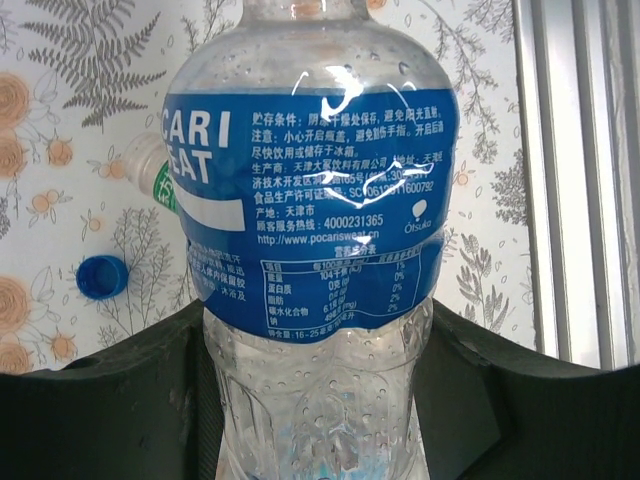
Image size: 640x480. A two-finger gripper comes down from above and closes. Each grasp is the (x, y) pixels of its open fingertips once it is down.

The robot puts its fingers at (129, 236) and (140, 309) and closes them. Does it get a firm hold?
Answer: No

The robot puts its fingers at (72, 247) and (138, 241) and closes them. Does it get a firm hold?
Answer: No

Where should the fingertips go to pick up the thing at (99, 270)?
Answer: [[101, 240], [111, 313]]

